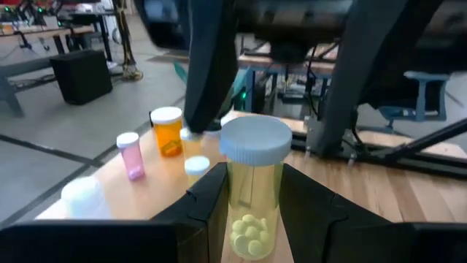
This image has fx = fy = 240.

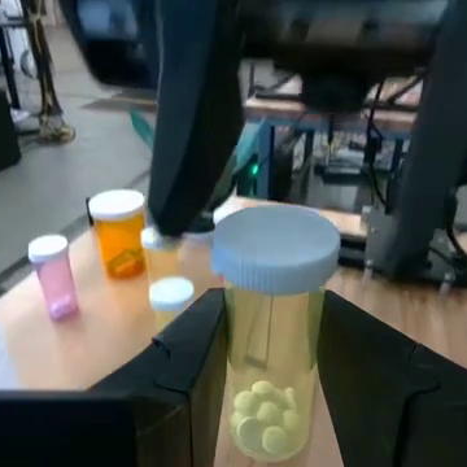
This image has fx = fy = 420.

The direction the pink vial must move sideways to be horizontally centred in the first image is right.
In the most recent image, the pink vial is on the left.
